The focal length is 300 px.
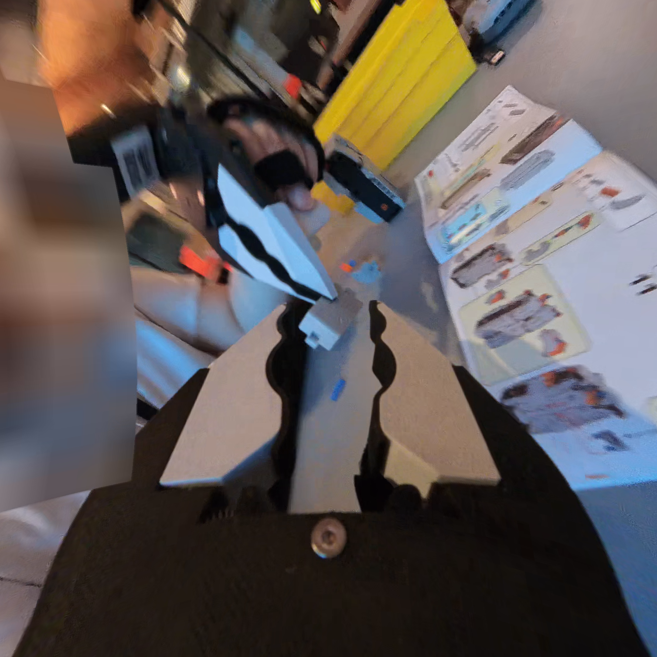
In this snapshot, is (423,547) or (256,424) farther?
(256,424)

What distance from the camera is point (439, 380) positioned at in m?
0.087

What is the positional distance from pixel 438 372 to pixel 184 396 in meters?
0.074

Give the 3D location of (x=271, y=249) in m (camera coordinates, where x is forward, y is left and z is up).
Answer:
(0.182, 0.034, 0.047)

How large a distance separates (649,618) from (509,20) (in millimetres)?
540

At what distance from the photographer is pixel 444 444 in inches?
2.73

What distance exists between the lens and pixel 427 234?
0.923 feet

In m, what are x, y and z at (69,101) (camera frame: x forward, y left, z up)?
(4.118, 3.492, 3.046)

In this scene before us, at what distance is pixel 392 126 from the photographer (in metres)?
0.431

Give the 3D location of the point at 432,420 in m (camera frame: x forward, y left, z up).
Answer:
(0.075, -0.026, -0.024)

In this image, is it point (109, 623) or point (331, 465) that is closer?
point (109, 623)

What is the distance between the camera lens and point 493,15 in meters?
0.351

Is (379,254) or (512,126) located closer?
(512,126)

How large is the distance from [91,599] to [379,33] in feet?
2.327

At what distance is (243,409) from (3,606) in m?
0.353

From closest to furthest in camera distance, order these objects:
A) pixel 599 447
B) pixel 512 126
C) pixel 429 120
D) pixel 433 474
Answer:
1. pixel 433 474
2. pixel 599 447
3. pixel 512 126
4. pixel 429 120

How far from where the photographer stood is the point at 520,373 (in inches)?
6.75

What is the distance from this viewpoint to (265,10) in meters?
4.709

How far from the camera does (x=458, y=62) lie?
37.7cm

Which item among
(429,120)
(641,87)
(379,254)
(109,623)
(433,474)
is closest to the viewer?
(109,623)

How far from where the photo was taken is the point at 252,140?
0.198m

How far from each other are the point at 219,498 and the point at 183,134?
199 millimetres

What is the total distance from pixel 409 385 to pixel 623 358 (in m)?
0.125
